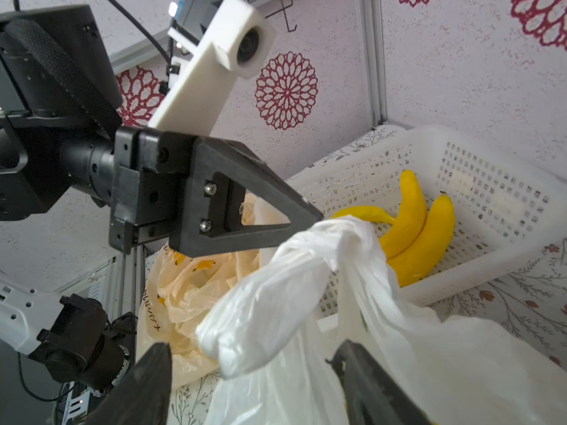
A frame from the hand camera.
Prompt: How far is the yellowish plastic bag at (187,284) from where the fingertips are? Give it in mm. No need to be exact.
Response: It's 336 millimetres.

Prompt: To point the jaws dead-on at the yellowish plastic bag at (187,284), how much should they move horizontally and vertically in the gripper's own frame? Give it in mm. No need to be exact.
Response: Shift 105 millimetres to the left and 195 millimetres down.

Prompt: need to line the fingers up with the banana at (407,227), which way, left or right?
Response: Looks like right.

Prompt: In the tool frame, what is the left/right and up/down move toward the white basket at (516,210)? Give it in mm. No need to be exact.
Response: The sideways and vertical offset from the gripper's axis to the white basket at (516,210) is 336 millimetres to the right and 81 millimetres down.

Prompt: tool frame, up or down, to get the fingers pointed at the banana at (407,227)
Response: To aim directly at the banana at (407,227), the end effector must shift, in its own frame, down.

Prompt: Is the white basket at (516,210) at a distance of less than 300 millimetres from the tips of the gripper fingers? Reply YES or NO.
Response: NO.

